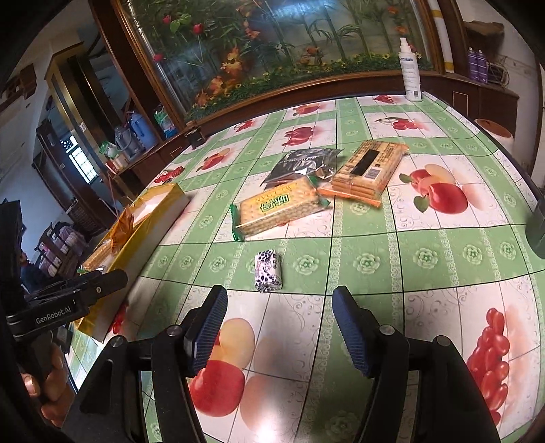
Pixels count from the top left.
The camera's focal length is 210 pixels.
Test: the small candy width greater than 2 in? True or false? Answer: False
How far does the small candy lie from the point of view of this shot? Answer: 6.9 in
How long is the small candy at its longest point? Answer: 1.4 in
